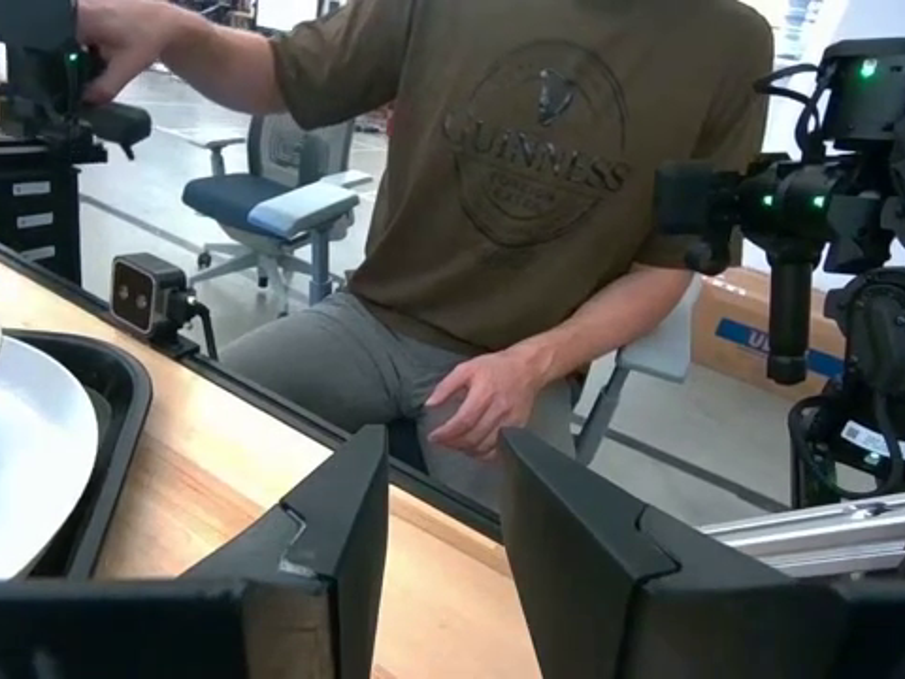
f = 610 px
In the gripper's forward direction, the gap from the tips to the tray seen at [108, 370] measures 9.3 inches.
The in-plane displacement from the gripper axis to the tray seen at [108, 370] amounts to 7.0 inches to the left and 3.2 inches down.
